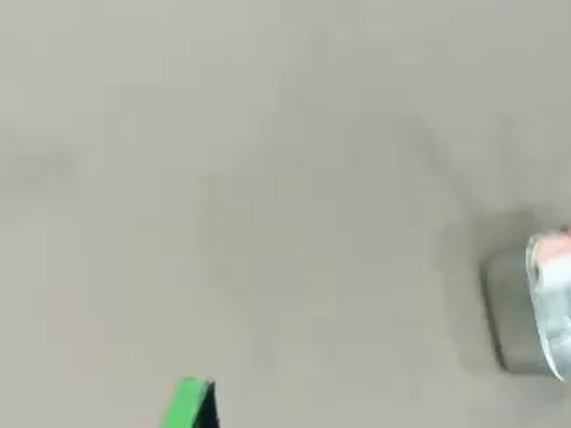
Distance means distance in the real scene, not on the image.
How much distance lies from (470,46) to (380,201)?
0.734ft

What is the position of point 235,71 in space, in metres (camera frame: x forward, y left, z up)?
(0.419, 0.034, 0.092)

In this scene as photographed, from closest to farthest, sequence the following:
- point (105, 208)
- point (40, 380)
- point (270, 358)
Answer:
point (40, 380) → point (105, 208) → point (270, 358)

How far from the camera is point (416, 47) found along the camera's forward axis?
54.6 centimetres

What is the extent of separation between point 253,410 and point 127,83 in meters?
0.203

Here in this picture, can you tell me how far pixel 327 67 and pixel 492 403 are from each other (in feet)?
1.007

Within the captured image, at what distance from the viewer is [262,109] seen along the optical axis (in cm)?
42.7

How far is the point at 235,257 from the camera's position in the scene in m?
0.393

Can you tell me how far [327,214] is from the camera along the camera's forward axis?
1.462ft

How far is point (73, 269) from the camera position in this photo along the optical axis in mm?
328

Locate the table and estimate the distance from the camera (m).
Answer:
[177, 91], 0.389 m

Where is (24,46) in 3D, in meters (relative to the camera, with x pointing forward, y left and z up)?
(0.331, 0.144, 0.089)

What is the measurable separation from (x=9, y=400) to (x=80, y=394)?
0.125ft

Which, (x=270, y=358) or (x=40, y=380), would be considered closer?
(x=40, y=380)

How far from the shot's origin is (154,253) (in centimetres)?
35.9

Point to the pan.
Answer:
[557,302]

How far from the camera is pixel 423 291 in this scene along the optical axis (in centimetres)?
49.3

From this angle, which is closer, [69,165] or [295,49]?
[69,165]

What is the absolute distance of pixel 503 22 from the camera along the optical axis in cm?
65.2
